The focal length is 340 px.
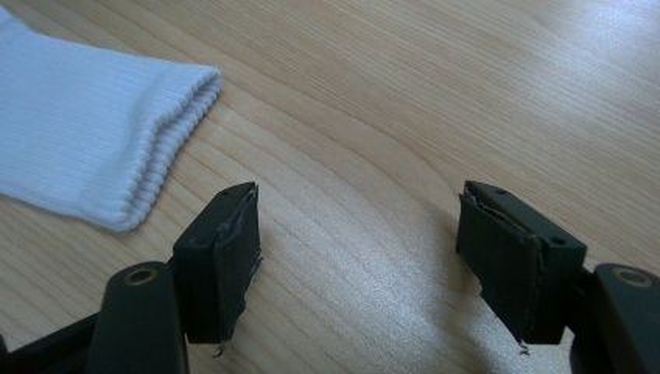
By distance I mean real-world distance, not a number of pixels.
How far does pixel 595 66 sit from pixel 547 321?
0.130 metres

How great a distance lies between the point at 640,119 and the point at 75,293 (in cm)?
20.8

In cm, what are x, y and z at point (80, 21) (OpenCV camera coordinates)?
(-11.9, -7.9, 16.0)

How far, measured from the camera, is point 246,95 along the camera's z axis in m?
0.137

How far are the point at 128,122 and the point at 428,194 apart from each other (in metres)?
0.111

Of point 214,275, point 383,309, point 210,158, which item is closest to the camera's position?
point 214,275

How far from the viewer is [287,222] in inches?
4.41

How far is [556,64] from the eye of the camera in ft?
0.469

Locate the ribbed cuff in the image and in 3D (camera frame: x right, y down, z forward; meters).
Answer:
(86,141), at (-0.088, -0.017, 0.122)

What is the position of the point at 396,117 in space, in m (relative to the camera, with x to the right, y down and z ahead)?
(0.026, -0.027, 0.131)

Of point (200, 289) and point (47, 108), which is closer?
point (200, 289)

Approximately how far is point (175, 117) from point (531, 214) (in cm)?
11.6

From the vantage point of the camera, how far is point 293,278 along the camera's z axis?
0.340 feet

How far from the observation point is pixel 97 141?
0.399 ft

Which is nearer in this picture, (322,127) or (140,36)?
(322,127)

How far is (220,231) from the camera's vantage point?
0.068 metres

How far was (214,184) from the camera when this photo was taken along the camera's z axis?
4.68 inches

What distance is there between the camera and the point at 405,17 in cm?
15.8
